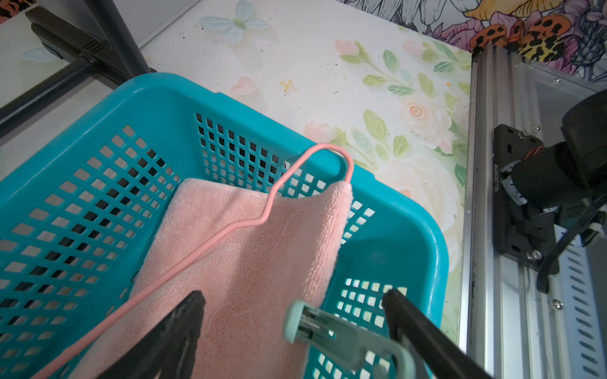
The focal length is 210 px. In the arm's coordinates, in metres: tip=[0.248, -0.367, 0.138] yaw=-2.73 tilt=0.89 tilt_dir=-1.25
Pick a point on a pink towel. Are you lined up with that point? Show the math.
Pink towel: pixel (268, 266)
Going straight down, the gripper lands at: (283, 293)
Gap right in the picture ≈ -0.014 m
Gap up in the picture ≈ 0.020 m
Picture right, in the arm's axes = (cos(yaw), sin(yaw)) = (cos(-2.73), sin(-2.73)) = (-0.916, -0.400)
Picture up, in the arm's axes = (-sin(yaw), cos(yaw)) = (0.400, -0.916)
Move = gap right × picture right + gap up × picture up = -0.014 × (-0.916, -0.400) + 0.020 × (0.400, -0.916) = (0.021, -0.013) m
Goal = tip + move = (0.248, -0.367) + (0.021, -0.013) = (0.269, -0.380) m
Length of the move = √(0.021² + (-0.013)²) = 0.025 m
Lined up (within 0.02 m)? 0.025 ≥ 0.02, so no
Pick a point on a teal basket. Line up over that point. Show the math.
Teal basket: pixel (85, 200)
Going straight down, the gripper lands at: (283, 293)
Gap right in the picture ≈ -0.155 m
Gap up in the picture ≈ 0.063 m
Picture right, in the arm's axes = (cos(yaw), sin(yaw)) = (cos(-2.73), sin(-2.73)) = (-0.916, -0.400)
Picture up, in the arm's axes = (-sin(yaw), cos(yaw)) = (0.400, -0.916)
Move = gap right × picture right + gap up × picture up = -0.155 × (-0.916, -0.400) + 0.063 × (0.400, -0.916) = (0.167, 0.004) m
Goal = tip + move = (0.248, -0.367) + (0.167, 0.004) = (0.415, -0.363) m
Length of the move = √(0.167² + 0.004²) = 0.167 m
Already lined up (within 0.02 m)? 0.167 ≥ 0.02, so no
